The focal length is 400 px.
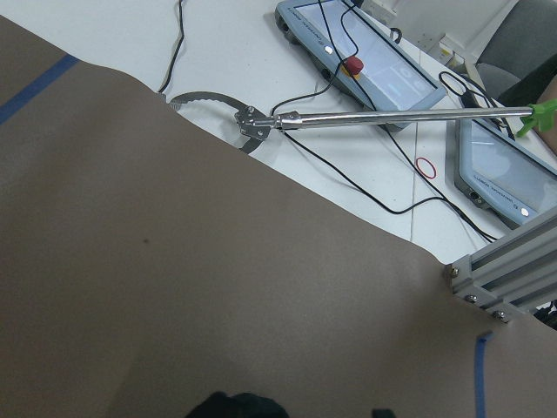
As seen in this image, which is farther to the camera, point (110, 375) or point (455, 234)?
point (455, 234)

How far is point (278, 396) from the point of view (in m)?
0.25

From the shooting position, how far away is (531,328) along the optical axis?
0.39 meters

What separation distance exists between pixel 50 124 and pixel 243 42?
416 mm

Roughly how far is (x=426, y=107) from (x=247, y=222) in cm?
53.2

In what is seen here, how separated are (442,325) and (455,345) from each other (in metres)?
0.02

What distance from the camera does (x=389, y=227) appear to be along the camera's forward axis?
546mm

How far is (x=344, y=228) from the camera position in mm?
348

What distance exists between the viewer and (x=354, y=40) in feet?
2.39

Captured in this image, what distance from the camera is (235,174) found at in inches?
12.81

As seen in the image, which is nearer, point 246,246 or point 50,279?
point 50,279

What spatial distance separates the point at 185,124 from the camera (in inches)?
12.99

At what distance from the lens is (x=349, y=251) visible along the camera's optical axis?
33.6 cm

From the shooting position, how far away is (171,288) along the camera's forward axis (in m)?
0.25

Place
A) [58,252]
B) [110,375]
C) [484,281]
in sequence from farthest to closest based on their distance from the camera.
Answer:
[484,281] > [58,252] > [110,375]

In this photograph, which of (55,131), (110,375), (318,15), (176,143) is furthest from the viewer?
(318,15)

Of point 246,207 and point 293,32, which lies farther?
point 293,32

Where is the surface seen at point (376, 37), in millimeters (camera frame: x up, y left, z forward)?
(331, -186, 773)

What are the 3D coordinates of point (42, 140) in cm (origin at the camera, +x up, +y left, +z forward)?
(4.7, 15.6, 26.6)

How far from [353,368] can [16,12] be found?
20.49 inches

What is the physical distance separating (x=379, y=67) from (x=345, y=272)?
0.51 metres

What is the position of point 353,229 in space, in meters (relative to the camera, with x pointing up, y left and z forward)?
(-0.016, -0.065, 0.352)

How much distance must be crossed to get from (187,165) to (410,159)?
450 mm
